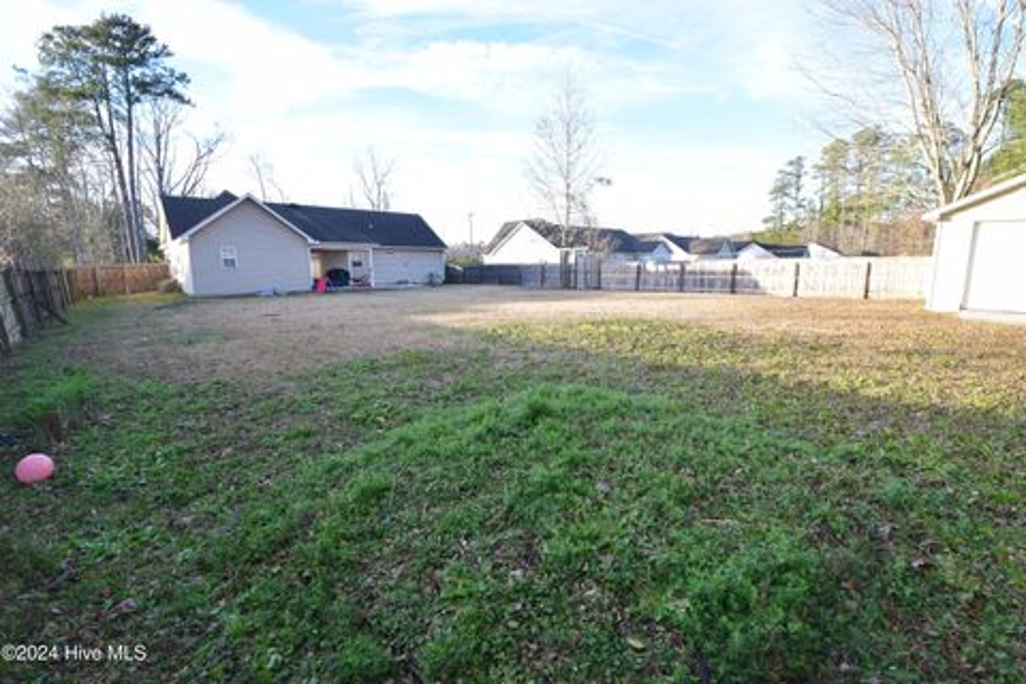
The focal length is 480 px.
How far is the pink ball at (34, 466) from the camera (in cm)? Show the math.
Edge pixels: (14, 468), (55, 468)
Physical span ≈ 32.7 cm
Apparent span = 55 - 14 = 41 px
Distance = focal length × physical span / apparent span = 480 × 32.7 / 41 = 382.8 cm
